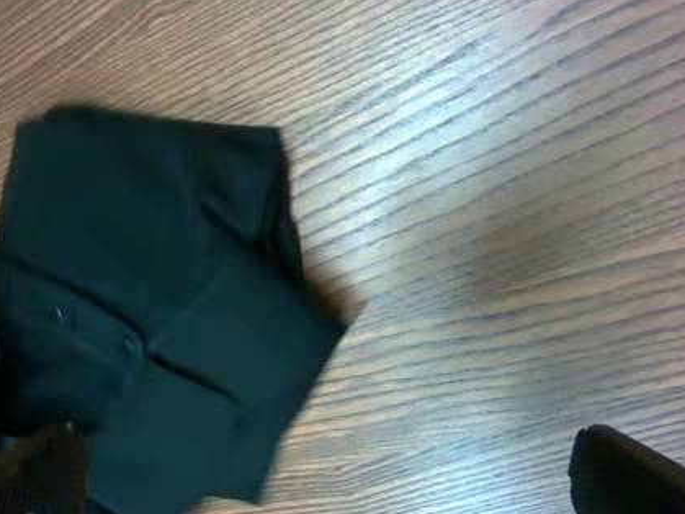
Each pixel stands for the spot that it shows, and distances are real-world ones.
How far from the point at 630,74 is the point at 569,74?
2.5 centimetres

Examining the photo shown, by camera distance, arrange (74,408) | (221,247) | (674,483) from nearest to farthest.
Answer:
(674,483), (221,247), (74,408)

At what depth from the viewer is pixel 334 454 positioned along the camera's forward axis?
0.311 m

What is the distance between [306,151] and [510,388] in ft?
0.540

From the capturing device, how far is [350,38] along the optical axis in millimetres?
267

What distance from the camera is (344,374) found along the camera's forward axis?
11.82 inches

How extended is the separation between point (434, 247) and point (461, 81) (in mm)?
83

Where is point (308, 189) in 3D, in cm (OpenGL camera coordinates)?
(-1.9, 3.6, -28.6)

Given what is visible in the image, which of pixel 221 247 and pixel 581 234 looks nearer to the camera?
pixel 581 234

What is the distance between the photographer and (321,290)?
295 millimetres

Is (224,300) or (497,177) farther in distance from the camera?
(224,300)

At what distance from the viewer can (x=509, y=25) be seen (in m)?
0.249

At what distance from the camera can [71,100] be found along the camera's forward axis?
0.311 meters

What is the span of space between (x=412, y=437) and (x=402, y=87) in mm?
188

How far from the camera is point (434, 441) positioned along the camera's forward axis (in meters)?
0.294

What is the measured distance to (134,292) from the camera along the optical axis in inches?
11.55

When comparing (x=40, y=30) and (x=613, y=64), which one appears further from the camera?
(x=40, y=30)

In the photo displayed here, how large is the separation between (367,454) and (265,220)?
5.74 inches

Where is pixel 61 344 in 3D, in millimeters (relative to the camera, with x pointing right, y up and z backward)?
(-164, -51, -302)

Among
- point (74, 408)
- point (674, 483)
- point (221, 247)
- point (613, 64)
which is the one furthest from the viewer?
point (74, 408)

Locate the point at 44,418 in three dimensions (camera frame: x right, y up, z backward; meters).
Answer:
(-0.177, -0.096, -0.308)

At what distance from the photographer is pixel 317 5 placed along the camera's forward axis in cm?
26.8

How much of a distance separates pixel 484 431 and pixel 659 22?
0.213m
